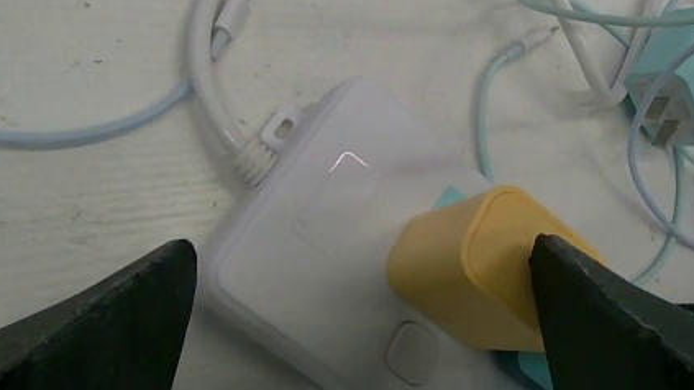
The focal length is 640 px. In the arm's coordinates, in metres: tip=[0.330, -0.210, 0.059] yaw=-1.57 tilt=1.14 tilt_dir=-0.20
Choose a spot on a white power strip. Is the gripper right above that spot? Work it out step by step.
White power strip: pixel (296, 259)
Where the gripper would land: (327, 260)
Gap right in the picture ≈ -0.008 m
Gap up in the picture ≈ 0.000 m
Picture right, in the arm's axes = (cos(yaw), sin(yaw)) = (cos(-1.57), sin(-1.57)) = (0.001, -1.000)
Picture up, in the arm's axes = (-sin(yaw), cos(yaw)) = (1.000, 0.001)
Move = gap right * picture right + gap up * picture up = -0.008 * (0.001, -1.000) + 0.000 * (1.000, 0.001) = (0.000, 0.008) m
New position = tip + move = (0.330, -0.210) + (0.000, 0.008) = (0.330, -0.202) m
Distance to move = sqrt(0.000^2 + 0.008^2) = 0.008 m
Lined up (within 0.02 m)? 0.008 < 0.02, so yes
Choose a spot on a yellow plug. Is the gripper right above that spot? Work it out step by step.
Yellow plug: pixel (460, 256)
Where the gripper would land: (327, 260)
Gap right in the picture ≈ 0.018 m
Gap up in the picture ≈ -0.001 m
Picture right, in the arm's axes = (cos(yaw), sin(yaw)) = (cos(-1.57), sin(-1.57)) = (0.001, -1.000)
Picture up, in the arm's axes = (-sin(yaw), cos(yaw)) = (1.000, 0.001)
Move = gap right * picture right + gap up * picture up = 0.018 * (0.001, -1.000) + (-0.001) * (1.000, 0.001) = (-0.001, -0.018) m
New position = tip + move = (0.330, -0.210) + (-0.001, -0.018) = (0.329, -0.228) m
Distance to move = sqrt((-0.001)^2 + (-0.018)^2) = 0.018 m
Lined up (within 0.02 m)? 0.018 < 0.02, so yes
